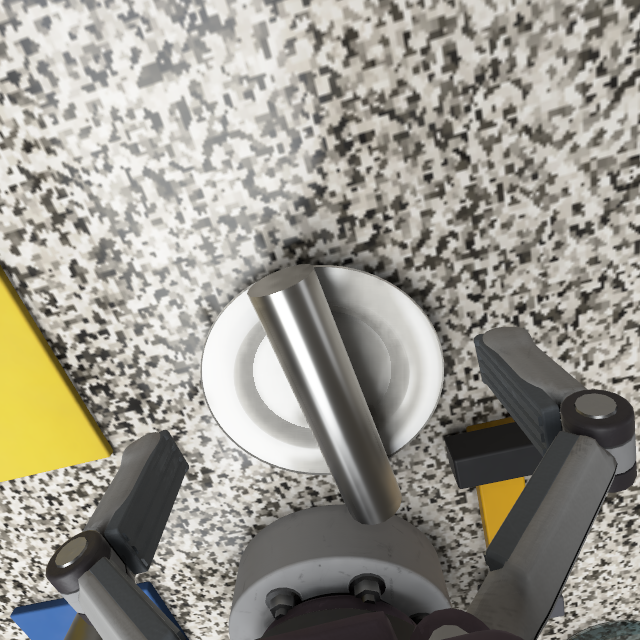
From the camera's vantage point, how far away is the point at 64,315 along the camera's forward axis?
26.2cm

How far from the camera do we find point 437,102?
0.704 feet

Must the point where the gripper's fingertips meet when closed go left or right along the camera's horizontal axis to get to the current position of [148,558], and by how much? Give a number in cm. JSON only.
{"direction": "left", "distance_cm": 4.2}

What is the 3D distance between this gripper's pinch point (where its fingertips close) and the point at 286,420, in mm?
169

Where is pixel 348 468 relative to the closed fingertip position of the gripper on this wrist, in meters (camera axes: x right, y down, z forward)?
(0.015, 0.060, 0.115)

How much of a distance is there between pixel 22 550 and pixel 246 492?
0.646 ft

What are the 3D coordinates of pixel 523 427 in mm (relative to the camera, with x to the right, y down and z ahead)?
(47, 25, 99)

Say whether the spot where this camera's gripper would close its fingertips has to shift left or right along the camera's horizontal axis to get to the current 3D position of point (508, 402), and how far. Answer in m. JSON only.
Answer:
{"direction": "right", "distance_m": 0.046}

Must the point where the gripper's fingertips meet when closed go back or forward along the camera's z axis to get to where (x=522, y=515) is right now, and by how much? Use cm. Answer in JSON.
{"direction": "back", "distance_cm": 5.9}

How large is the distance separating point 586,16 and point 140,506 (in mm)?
269

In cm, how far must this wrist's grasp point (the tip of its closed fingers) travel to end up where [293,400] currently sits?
15.9

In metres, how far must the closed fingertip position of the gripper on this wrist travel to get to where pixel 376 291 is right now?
0.124

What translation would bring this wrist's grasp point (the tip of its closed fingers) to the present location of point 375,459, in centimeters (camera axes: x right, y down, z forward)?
(3.1, 5.6, 11.9)

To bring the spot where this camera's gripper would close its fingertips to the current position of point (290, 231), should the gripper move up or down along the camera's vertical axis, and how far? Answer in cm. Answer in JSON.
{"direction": "up", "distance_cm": 7.4}

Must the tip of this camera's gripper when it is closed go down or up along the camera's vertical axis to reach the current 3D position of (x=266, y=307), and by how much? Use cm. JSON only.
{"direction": "up", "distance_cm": 3.0}

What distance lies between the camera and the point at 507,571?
2.46 inches

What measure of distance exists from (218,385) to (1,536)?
0.244 metres

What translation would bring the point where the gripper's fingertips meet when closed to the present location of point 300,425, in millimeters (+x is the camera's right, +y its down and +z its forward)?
(-14, 47, 163)

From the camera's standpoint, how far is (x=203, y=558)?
353 millimetres

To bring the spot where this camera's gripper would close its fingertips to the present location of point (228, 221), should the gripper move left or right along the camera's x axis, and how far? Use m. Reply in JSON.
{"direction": "left", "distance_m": 0.052}
